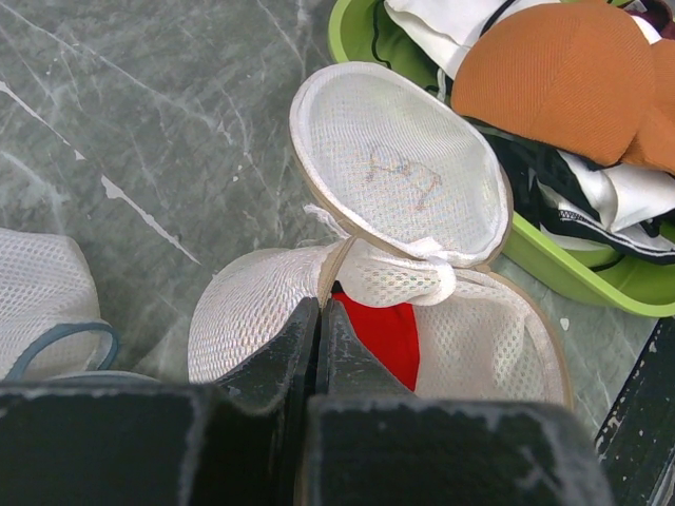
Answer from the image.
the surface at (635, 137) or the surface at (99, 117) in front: The surface at (635, 137).
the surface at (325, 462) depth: 1.2 inches.
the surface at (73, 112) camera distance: 13.9 inches.
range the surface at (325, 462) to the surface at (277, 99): 15.5 inches.
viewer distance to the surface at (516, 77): 12.2 inches.
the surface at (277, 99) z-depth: 15.4 inches.
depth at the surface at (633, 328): 15.8 inches.
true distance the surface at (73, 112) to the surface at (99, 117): 0.8 inches.
